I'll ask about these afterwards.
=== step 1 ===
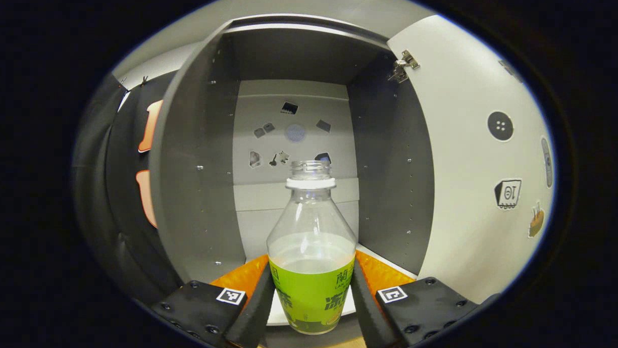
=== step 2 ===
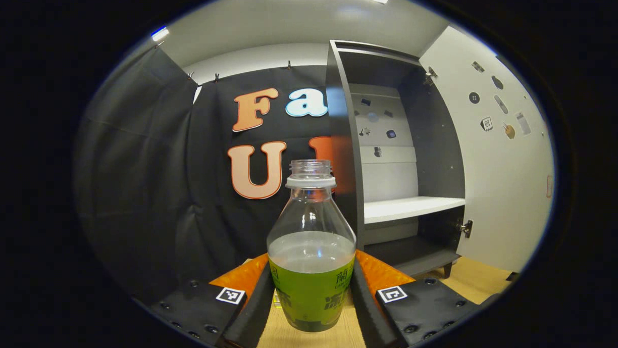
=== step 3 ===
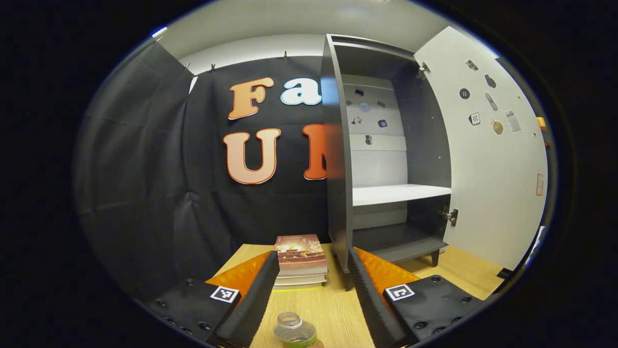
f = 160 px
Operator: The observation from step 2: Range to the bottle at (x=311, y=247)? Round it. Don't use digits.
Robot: nine centimetres
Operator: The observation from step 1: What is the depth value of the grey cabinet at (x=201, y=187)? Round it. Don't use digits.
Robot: twenty-one centimetres
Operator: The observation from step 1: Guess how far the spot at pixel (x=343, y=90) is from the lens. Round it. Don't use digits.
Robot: forty-six centimetres
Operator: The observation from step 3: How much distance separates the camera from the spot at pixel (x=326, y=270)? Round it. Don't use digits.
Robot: forty-one centimetres
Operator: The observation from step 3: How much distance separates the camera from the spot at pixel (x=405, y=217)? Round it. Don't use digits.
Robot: sixty-one centimetres
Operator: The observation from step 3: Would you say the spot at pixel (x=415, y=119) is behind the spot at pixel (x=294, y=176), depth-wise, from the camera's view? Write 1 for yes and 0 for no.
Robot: 0
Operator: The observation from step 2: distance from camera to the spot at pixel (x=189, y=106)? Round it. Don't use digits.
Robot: seventy centimetres
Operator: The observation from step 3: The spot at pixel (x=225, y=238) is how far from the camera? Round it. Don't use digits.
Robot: eighty-three centimetres
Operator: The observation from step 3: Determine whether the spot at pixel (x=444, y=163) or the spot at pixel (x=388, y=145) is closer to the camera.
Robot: the spot at pixel (x=444, y=163)
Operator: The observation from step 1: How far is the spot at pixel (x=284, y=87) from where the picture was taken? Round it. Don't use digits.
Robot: forty-three centimetres
